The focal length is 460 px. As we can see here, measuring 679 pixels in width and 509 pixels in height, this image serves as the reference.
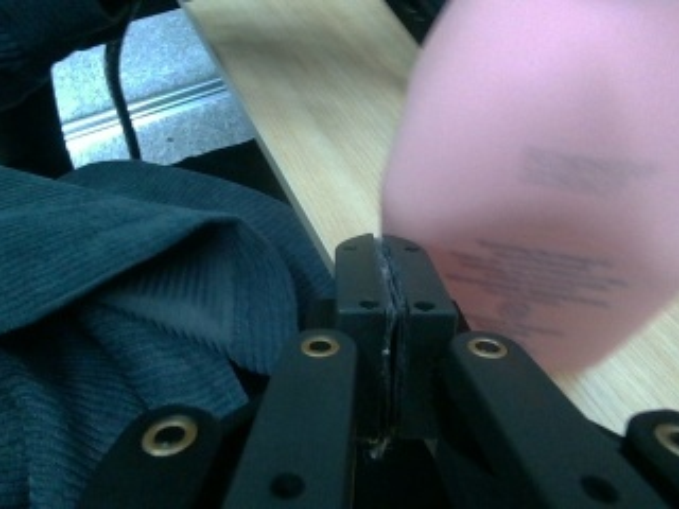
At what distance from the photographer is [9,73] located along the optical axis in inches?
8.98

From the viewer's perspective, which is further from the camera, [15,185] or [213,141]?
[213,141]

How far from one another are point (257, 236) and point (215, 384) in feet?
0.184

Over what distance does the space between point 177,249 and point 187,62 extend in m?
1.306

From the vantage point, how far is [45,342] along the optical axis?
160 millimetres

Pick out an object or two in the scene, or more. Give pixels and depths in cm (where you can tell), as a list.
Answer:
- dark knitted sleeve [41, 308]: 14.1 cm
- blurred pink bottle [571, 168]

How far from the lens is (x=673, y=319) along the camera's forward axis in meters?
0.152

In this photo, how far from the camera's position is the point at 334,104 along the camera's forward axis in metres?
0.223

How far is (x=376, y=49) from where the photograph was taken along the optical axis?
0.247 m

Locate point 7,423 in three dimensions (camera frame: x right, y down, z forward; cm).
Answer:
(-10.6, 5.4, 14.4)

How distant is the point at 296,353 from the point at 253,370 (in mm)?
102

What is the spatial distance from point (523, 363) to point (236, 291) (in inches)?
4.79

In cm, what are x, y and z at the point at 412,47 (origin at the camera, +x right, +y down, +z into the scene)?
(3.9, -11.1, 24.7)

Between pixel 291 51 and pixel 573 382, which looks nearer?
pixel 573 382

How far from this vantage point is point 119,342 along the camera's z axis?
16.4 centimetres

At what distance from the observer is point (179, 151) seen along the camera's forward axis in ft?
3.625

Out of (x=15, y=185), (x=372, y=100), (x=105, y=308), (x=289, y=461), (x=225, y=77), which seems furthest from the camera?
(x=225, y=77)

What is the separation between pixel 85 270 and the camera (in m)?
0.148
